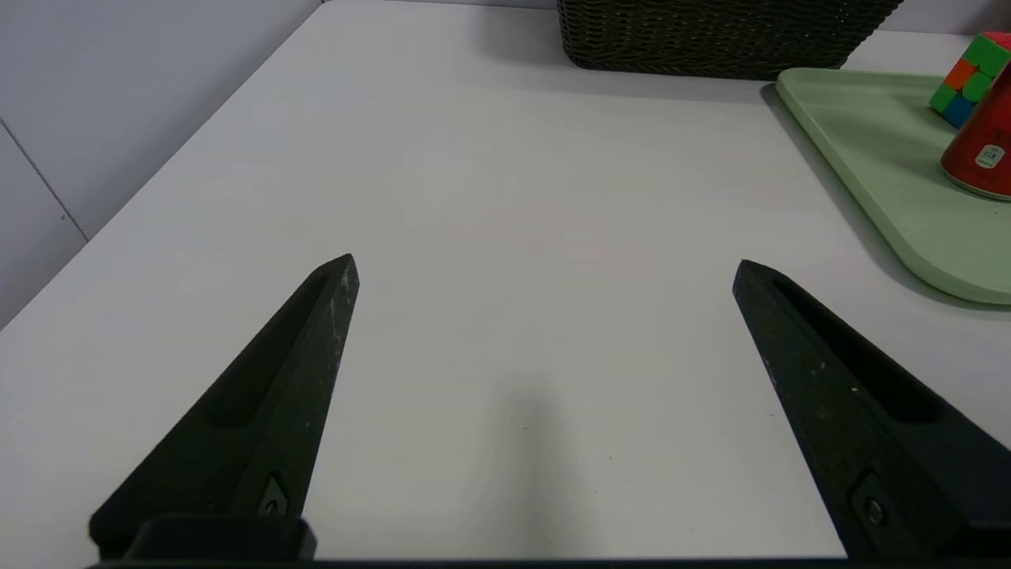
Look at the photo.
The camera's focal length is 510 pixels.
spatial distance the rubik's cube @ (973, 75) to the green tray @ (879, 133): 7.9 centimetres
